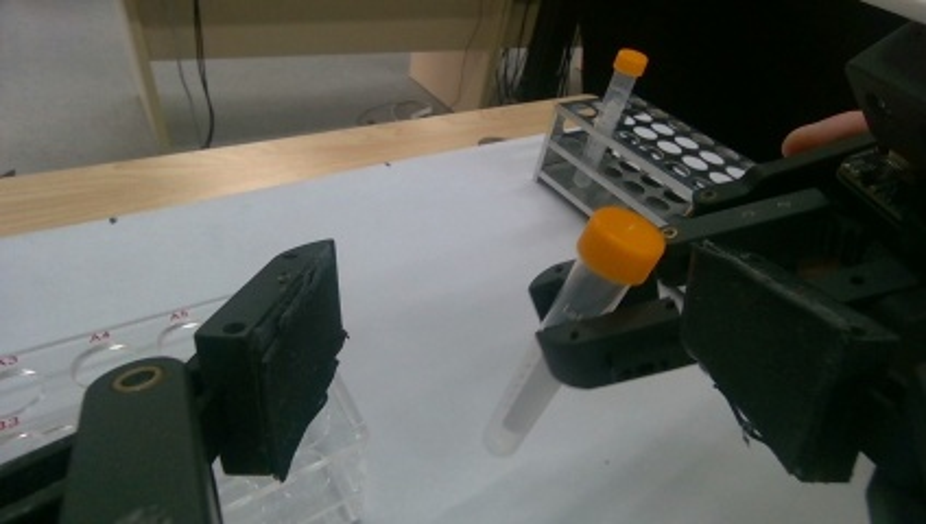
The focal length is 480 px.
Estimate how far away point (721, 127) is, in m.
1.093
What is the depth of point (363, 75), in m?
2.295
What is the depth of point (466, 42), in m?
1.673
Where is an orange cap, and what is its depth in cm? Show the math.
Pixel: (621, 243)
Edges: (585, 228), (655, 263)
Size in pixels = √((655 - 585)² + (263 - 228)²) = 78 px
Actual size ≈ 2.0 cm
Depth = focal length × actual size / size in pixels = 480 × 2.0 / 78 = 12.3 cm
